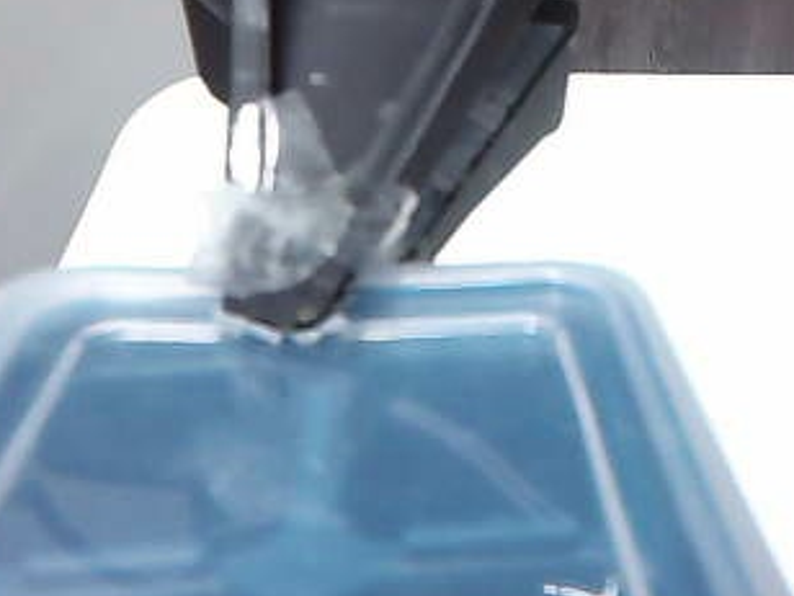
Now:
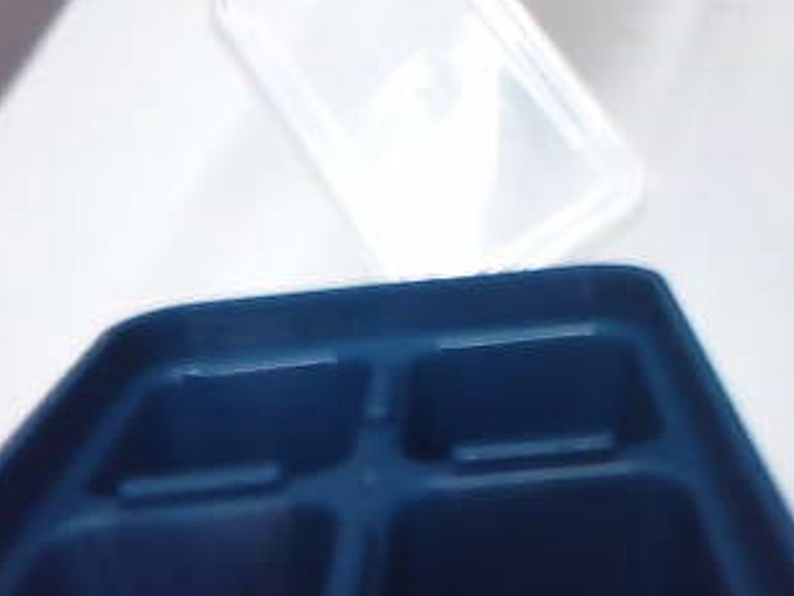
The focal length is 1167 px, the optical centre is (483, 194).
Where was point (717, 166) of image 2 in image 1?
[696, 381]
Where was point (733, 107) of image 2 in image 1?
[709, 313]
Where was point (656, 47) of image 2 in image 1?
[634, 248]
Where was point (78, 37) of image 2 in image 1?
[88, 261]
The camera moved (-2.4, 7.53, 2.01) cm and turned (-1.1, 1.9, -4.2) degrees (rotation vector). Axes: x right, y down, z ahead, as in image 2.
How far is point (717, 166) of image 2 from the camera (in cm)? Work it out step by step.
Match in image 1: (696, 381)
Lens distortion: small
Without the rotation = (696, 381) rotated by (1.1, -1.9, 4.2) degrees = (642, 371)
Disparity in y = 371 - 166 = 205 px
Pixels from centre = 371 - 194 = 177 px
Depth = (focal length × move down - pixels from centre × move ahead) / disparity = (1167 × 7.53 - 177 × 2.01) / 205 = (8787.51 - 355.77) / 205 = 8431.74 / 205 = 41.1 cm
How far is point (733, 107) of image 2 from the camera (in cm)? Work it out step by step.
Match in image 1: (709, 313)
Lens distortion: small
Without the rotation = (709, 313) rotated by (1.1, -1.9, 4.2) degrees = (660, 304)
Disparity in y = 304 - 107 = 197 px
Pixels from centre = 304 - 194 = 110 px
Depth = (focal length × move down - pixels from centre × move ahead) / disparity = (1167 × 7.53 - 110 × 2.01) / 197 = (8787.51 - 221.1) / 197 = 8566.41 / 197 = 43.5 cm
